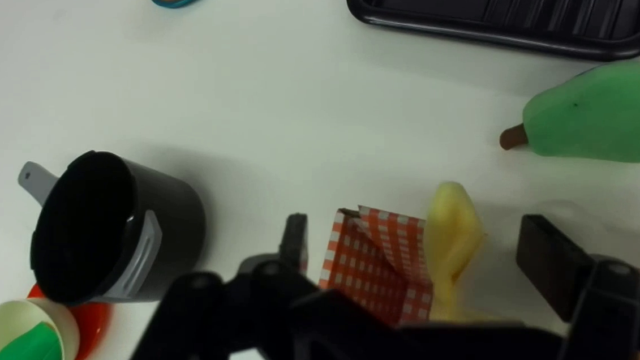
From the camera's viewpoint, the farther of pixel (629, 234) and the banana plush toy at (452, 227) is pixel (629, 234).
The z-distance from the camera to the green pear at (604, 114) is 25 cm.
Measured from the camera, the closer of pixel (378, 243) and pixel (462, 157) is pixel (378, 243).
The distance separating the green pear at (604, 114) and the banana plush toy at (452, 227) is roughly 13 cm.
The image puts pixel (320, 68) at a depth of 39 cm.
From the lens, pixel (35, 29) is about 55 cm away.
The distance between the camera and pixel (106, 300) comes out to 30 cm.
